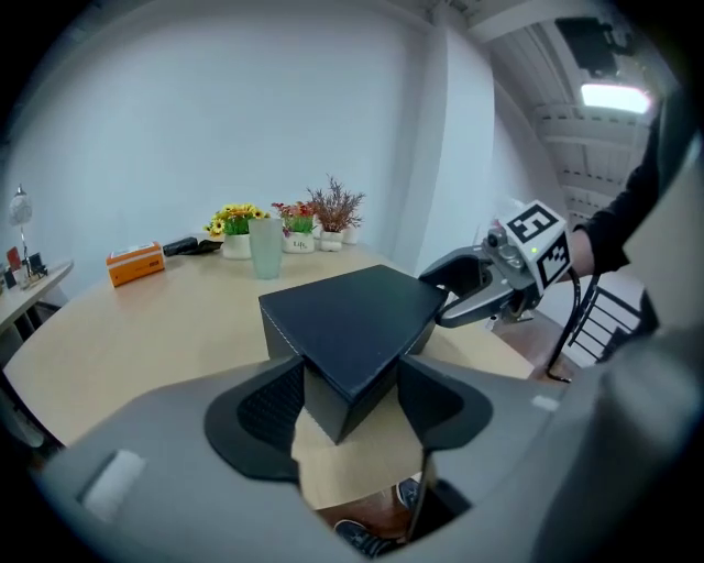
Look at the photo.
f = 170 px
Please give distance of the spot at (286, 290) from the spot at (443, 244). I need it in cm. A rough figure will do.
Approximately 109 cm

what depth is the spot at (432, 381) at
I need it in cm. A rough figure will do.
Approximately 6 cm

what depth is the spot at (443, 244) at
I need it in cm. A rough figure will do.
Approximately 99 cm

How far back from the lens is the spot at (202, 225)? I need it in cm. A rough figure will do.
Approximately 74 cm

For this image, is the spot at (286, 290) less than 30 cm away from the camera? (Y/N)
Y

